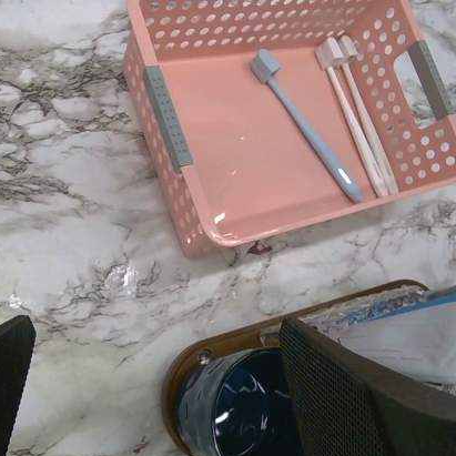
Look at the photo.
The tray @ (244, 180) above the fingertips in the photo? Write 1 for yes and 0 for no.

1.

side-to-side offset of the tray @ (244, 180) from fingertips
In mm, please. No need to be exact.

From here, 73 millimetres to the right.

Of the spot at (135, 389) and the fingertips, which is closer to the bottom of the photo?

The spot at (135, 389) is closer to the bottom edge than the fingertips.

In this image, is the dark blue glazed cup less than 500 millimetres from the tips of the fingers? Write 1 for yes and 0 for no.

1

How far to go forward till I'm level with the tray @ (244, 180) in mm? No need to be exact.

Still 255 millimetres.

